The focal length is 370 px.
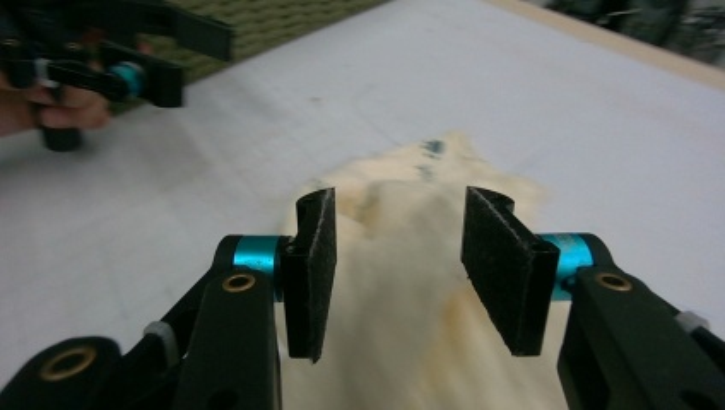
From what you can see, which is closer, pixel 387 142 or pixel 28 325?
pixel 28 325

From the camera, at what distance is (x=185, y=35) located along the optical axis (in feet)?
0.825

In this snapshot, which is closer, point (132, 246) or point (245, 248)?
point (245, 248)

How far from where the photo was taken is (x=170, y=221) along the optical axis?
0.785 ft

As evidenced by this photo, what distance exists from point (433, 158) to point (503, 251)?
18.4 cm

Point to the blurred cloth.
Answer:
(411, 257)

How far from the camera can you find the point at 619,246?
0.206 metres

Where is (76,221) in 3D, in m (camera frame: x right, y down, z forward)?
(-0.189, 0.011, 0.244)

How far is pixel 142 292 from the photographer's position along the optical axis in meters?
0.207

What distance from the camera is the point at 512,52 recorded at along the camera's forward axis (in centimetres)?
34.5

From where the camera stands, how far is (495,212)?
0.292 ft

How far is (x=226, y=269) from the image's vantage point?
7.4cm

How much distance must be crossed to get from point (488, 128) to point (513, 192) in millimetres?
64

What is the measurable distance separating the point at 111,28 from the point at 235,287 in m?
0.252

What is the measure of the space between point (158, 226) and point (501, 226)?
223mm

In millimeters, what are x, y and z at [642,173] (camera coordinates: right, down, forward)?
(182, -20, 240)

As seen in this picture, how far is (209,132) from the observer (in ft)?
0.970

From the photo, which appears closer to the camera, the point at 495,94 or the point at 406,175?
the point at 406,175
